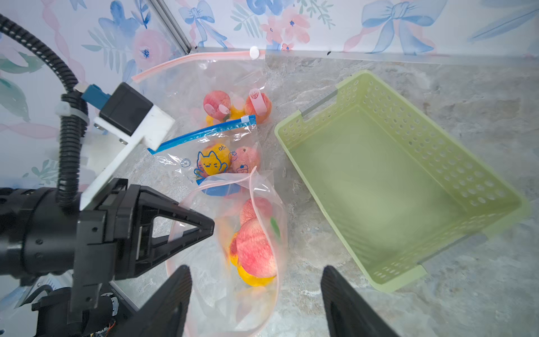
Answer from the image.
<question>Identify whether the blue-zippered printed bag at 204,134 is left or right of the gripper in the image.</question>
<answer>left</answer>
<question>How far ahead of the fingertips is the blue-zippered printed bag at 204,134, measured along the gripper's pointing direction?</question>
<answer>28.1 cm</answer>
